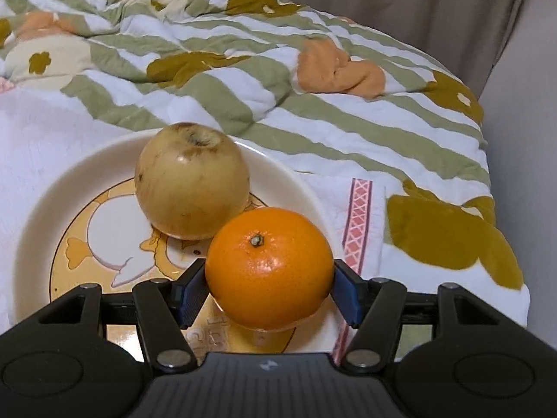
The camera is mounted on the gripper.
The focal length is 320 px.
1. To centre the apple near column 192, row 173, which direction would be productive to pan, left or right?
left
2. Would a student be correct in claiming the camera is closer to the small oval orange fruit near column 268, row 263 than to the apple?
yes
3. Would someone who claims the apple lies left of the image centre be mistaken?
no
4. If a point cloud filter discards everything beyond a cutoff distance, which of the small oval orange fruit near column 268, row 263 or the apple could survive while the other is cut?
the small oval orange fruit
